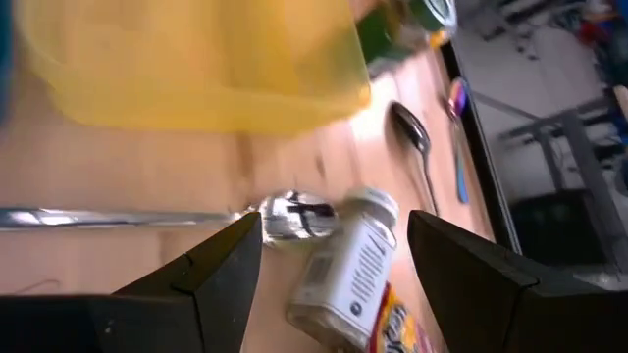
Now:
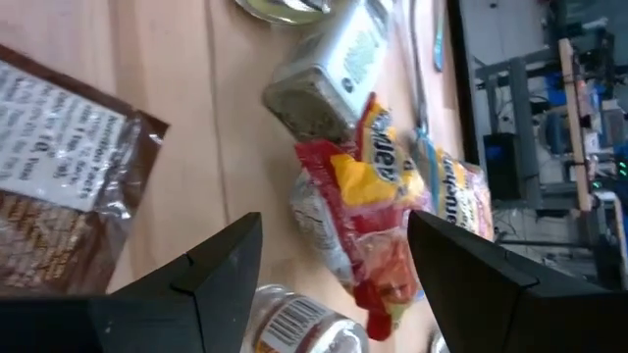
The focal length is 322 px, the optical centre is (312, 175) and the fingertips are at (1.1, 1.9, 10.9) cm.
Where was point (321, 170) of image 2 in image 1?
out of view
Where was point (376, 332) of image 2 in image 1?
out of view
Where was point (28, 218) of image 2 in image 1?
out of view
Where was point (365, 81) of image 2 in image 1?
[374, 293]
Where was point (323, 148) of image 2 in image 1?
out of view
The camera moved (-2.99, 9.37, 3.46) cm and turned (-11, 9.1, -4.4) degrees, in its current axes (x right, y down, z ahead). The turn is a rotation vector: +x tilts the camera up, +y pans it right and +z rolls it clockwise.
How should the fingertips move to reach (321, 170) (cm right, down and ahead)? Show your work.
Match in image 1: out of view, so can't triangulate
Estimated depth ≈ 15.5 cm
Right of the camera = (x − centre x) × depth ÷ focal length = (321 − 312) × 15.5 ÷ 322 = 0.4 cm
Down from the camera = (y − centre y) × depth ÷ focal length = (170 − 175) × 15.5 ÷ 322 = -0.2 cm
From the fingertips = (right, down, depth) − fingertips = (0.4, -0.2, 15.5) − (1.1, 1.9, 10.9) = (-0.7, -2.1, 4.6) cm
Between the fingers? no
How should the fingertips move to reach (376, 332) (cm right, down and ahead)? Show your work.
Match in image 1: out of view, so can't triangulate
Estimated depth ≈ 16.8 cm
Right of the camera = (x − centre x) × depth ÷ focal length = (376 − 312) × 16.8 ÷ 322 = 3.3 cm
Down from the camera = (y − centre y) × depth ÷ focal length = (332 − 175) × 16.8 ÷ 322 = 8.2 cm
From the fingertips = (right, down, depth) − fingertips = (3.3, 8.2, 16.8) − (1.1, 1.9, 10.9) = (2.2, 6.3, 5.9) cm
Between the fingers? no
